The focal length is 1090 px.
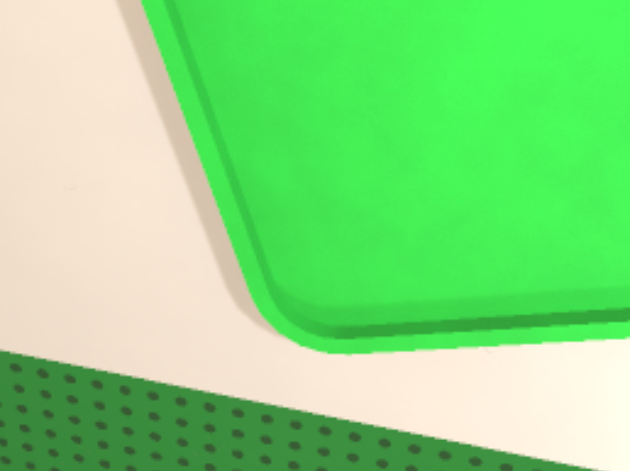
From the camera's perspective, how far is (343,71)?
0.358 meters

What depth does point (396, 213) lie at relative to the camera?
386mm

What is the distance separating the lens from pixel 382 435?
1555 mm

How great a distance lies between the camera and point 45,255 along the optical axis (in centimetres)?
44.1

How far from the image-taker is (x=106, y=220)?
42.3cm

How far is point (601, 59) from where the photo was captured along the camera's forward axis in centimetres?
33.5

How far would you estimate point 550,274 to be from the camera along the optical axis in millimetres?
386
